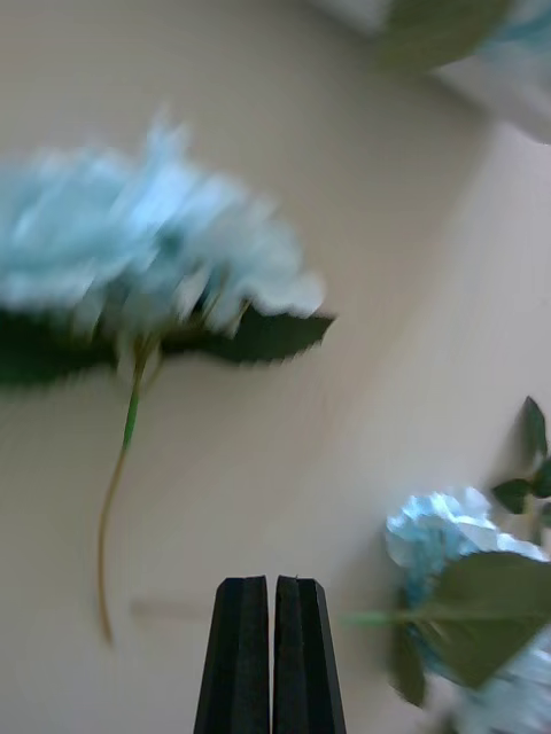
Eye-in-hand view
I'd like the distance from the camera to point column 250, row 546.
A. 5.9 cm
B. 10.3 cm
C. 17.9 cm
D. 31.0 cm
D.
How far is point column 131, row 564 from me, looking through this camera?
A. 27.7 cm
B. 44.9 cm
A.
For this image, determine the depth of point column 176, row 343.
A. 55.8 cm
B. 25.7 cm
B.
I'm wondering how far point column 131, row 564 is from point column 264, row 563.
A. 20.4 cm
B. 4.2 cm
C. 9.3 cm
C.
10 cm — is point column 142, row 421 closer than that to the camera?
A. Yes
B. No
B.
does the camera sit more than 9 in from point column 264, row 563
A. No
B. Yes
B.
